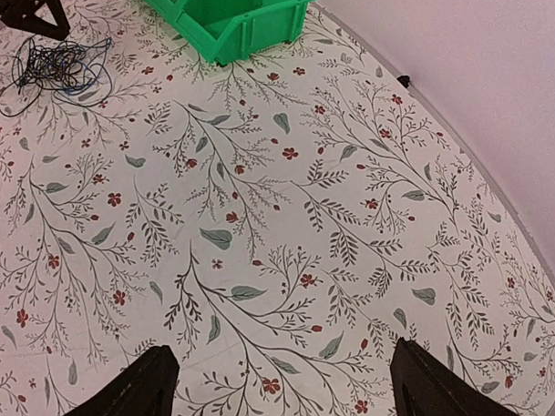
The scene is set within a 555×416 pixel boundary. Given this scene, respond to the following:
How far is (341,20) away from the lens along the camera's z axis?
1.649 ft

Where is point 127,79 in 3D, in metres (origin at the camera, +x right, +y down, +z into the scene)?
(-0.207, -0.176, 0.368)

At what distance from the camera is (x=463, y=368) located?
0.880ft

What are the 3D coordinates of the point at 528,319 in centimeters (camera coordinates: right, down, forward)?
(32.8, 14.8, 29.6)

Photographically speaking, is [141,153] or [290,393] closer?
[290,393]

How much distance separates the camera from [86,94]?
0.353 metres

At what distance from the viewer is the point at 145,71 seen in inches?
14.86

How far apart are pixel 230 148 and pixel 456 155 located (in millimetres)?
306

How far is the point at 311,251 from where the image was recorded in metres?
0.304

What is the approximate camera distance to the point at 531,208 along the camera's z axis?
1.156 ft

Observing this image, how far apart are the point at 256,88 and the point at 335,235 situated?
0.700 ft

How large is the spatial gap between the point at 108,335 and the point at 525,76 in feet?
1.799

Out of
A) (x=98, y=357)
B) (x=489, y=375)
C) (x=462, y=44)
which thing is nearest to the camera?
(x=98, y=357)

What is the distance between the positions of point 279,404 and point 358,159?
0.277 m

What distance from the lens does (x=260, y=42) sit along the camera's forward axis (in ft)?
1.288

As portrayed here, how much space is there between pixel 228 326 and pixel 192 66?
33.3cm

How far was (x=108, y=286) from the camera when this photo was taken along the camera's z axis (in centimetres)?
26.5

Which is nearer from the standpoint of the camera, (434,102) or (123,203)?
(123,203)

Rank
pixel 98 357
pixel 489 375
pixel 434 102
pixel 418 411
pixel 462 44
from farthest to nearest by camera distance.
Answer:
pixel 434 102 > pixel 462 44 > pixel 489 375 > pixel 98 357 > pixel 418 411

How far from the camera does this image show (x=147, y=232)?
0.291m

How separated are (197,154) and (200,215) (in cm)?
7.3

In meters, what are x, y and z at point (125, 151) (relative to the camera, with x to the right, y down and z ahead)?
(-0.175, -0.065, 0.324)

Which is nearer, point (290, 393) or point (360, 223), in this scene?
point (290, 393)
